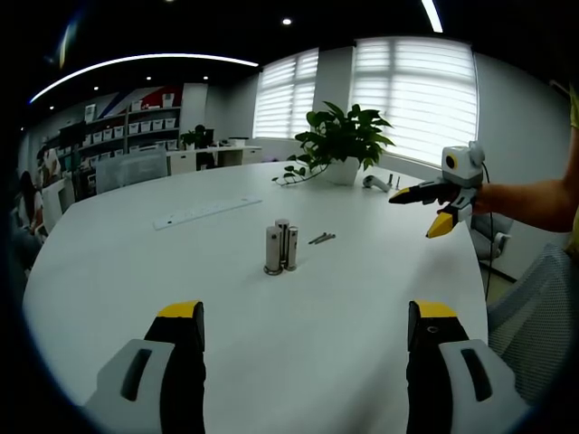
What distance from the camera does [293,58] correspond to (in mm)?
2640

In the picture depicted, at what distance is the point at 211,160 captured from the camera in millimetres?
3479

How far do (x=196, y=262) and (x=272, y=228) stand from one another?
132mm

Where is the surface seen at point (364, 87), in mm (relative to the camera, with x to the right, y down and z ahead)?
(812, -1791, 2022)

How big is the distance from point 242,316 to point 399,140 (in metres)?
2.409

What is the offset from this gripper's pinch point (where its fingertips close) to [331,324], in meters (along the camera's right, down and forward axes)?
(0.026, 0.053, 0.066)

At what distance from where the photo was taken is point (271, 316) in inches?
7.30

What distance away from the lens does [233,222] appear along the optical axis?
37.9 cm

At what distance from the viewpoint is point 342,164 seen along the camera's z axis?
0.727 meters

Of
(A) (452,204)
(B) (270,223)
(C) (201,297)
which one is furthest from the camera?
(B) (270,223)

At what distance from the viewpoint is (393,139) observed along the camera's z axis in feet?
6.566

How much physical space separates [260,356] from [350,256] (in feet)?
0.709

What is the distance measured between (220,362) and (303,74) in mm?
3649

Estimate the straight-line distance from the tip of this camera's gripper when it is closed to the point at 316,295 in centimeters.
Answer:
11.2

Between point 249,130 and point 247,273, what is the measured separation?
435.1cm

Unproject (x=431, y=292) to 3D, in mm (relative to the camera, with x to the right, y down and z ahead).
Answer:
(191, 108, 225)

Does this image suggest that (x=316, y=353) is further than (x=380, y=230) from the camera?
No

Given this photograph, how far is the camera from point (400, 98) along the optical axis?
176.2cm

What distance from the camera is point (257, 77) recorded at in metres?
3.335

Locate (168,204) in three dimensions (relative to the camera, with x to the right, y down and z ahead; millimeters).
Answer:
(-377, -43, 436)

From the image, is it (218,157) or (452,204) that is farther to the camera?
(218,157)

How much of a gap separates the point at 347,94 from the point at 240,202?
252.4 cm

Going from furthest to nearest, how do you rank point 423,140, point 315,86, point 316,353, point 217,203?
point 315,86, point 423,140, point 217,203, point 316,353

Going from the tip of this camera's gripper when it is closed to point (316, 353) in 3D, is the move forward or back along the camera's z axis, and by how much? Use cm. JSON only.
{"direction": "forward", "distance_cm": 3.1}

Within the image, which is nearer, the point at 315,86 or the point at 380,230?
the point at 380,230

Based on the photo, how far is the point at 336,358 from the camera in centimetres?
14.2

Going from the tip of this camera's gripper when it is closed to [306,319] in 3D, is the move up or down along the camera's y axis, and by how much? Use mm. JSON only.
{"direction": "down", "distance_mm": 48}
